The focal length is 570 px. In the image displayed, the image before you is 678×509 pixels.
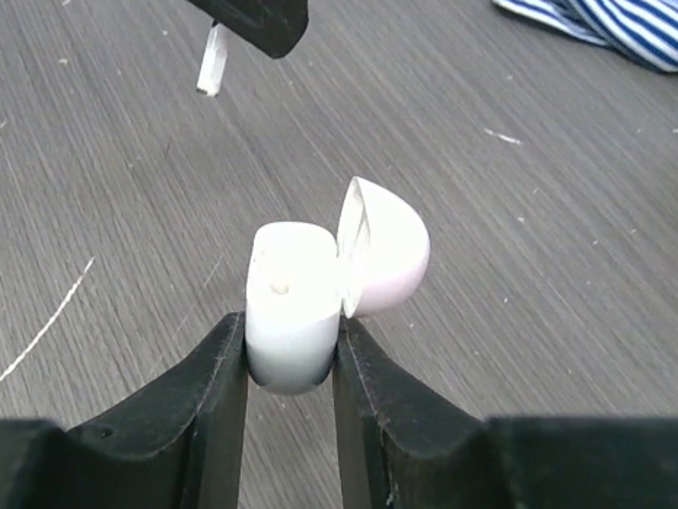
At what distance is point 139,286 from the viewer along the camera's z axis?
10.33 inches

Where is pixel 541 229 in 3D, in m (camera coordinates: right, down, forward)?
(0.110, -0.014, 0.321)

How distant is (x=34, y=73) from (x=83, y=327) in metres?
0.169

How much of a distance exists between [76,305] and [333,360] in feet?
0.568

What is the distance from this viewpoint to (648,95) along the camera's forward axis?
0.398 metres

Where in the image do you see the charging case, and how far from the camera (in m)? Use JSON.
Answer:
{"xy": [289, 309], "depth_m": 0.115}

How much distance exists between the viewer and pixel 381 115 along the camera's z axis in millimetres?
347

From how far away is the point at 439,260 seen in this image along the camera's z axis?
299mm

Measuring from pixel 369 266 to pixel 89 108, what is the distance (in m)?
0.260

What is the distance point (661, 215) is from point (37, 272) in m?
0.338

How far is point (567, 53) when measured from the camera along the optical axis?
1.344 ft

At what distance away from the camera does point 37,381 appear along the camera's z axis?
232 millimetres

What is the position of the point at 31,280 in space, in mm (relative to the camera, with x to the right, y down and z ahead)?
(-142, 12, 255)

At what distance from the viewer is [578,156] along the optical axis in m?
0.356

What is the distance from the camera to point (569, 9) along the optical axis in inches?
16.45

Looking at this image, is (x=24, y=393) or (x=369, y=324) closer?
(x=24, y=393)

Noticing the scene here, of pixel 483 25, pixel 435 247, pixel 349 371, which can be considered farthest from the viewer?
pixel 483 25

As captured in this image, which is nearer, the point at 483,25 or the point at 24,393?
the point at 24,393
